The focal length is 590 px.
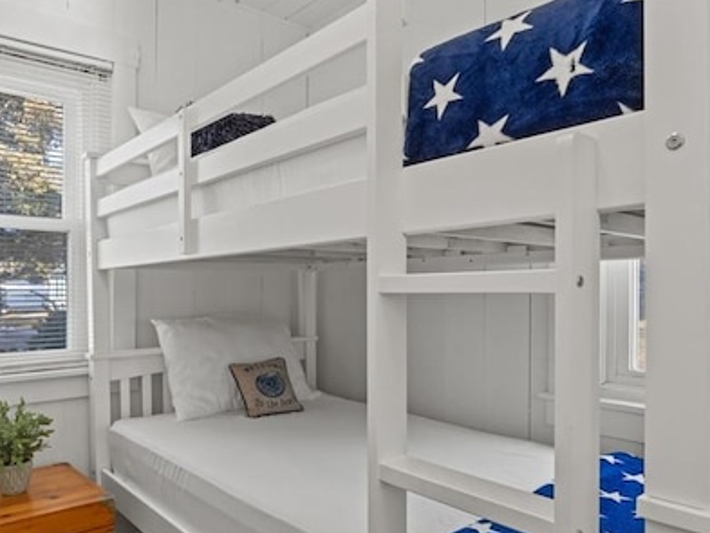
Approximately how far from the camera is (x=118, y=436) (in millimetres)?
2292

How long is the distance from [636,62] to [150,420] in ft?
7.16

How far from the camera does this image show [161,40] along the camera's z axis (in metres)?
2.74

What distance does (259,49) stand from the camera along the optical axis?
3123mm

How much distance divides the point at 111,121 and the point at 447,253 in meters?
1.56

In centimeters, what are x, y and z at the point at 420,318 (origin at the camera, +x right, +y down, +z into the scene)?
(29, 24, 272)

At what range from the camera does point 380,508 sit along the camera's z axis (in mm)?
1072

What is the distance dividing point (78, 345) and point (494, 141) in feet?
6.88

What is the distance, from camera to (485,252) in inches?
81.5

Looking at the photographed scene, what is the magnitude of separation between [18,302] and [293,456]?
134cm

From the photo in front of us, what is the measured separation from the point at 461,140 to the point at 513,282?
30 cm

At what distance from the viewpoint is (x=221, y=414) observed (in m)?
2.46

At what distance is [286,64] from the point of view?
55.0 inches

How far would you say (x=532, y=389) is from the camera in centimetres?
226

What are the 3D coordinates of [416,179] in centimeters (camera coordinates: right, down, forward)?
(11, -16, 112)

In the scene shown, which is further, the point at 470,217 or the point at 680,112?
the point at 470,217

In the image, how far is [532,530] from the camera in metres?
0.88

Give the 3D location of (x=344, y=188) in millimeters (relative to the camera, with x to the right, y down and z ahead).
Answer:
(-25, -163, 1263)

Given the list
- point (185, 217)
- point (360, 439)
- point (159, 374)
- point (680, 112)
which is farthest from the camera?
point (159, 374)

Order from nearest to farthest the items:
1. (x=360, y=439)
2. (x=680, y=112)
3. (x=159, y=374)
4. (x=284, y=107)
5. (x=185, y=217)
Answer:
1. (x=680, y=112)
2. (x=185, y=217)
3. (x=360, y=439)
4. (x=159, y=374)
5. (x=284, y=107)

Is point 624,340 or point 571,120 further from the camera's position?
point 624,340

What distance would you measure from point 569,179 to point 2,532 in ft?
5.99

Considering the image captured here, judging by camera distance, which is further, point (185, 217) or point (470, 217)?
point (185, 217)
